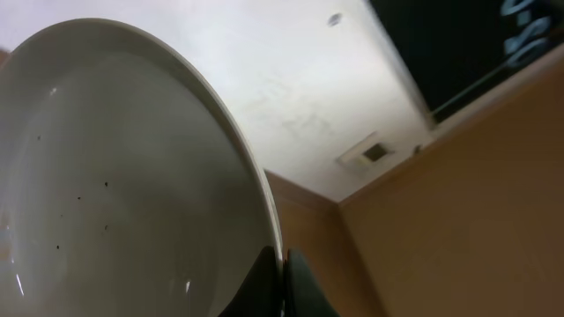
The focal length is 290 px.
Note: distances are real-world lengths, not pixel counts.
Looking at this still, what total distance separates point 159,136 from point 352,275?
0.741 metres

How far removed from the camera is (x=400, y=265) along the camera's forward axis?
0.801 metres

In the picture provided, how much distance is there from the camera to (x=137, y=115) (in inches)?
4.99

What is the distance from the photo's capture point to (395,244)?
0.831m

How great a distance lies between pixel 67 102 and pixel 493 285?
874mm

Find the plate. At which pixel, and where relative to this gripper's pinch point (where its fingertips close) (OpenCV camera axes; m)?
[114,193], offset (-0.081, -0.017, 0.045)

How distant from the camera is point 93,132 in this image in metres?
0.137

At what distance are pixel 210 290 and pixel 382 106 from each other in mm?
639

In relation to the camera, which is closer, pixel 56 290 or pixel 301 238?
pixel 56 290

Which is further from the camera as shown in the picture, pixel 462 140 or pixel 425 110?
pixel 462 140

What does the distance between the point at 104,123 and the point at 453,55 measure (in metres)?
0.736

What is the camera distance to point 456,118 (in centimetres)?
82.1

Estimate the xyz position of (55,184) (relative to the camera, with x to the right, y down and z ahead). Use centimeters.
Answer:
(-11.7, 1.4, 14.8)

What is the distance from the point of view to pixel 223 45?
0.447 metres

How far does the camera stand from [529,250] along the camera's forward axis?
2.153ft

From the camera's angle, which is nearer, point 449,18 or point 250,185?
point 250,185

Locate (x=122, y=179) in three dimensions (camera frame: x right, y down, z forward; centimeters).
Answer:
(-7.5, 1.0, 13.7)

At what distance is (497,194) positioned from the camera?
73.0 cm
